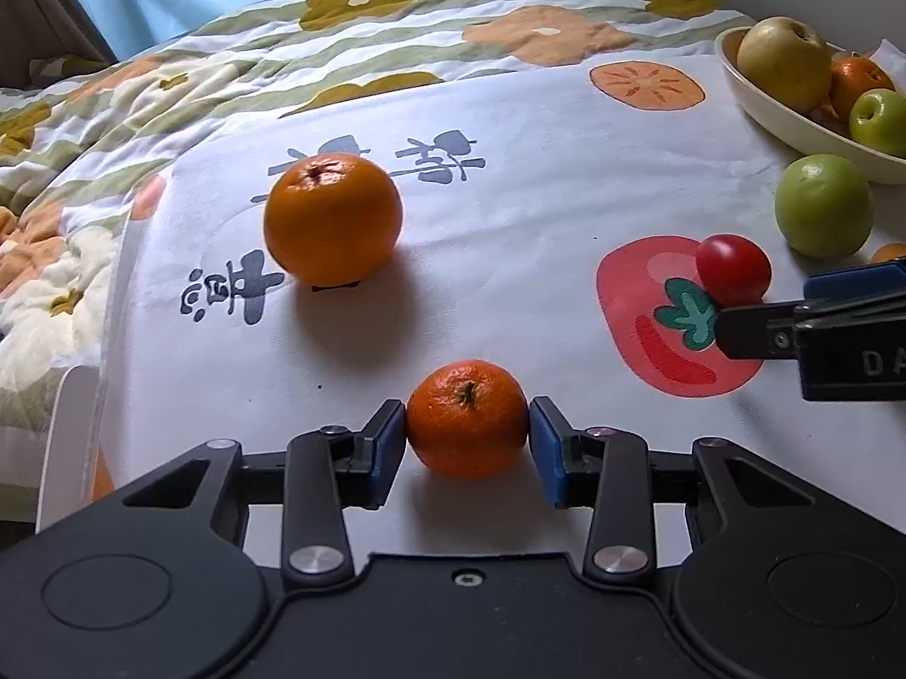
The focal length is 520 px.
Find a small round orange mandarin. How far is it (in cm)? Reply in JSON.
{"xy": [468, 418], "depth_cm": 14.3}
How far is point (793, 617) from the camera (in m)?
0.04
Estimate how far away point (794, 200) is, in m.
0.20
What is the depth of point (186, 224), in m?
0.27
